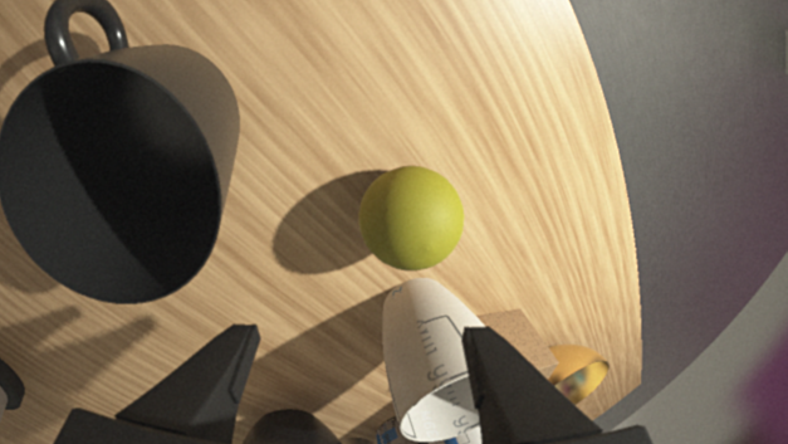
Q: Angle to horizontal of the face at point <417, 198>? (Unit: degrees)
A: Approx. 52°.
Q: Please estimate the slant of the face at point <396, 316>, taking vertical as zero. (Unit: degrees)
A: Approx. 12°.
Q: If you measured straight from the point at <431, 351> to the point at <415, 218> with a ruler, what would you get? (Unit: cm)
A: Approx. 8 cm.
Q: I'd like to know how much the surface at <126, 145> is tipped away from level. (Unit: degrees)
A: Approx. 0°.
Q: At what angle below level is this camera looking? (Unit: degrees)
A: Approx. 55°.
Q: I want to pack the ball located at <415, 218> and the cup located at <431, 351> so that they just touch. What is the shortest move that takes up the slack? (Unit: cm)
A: Approx. 3 cm.
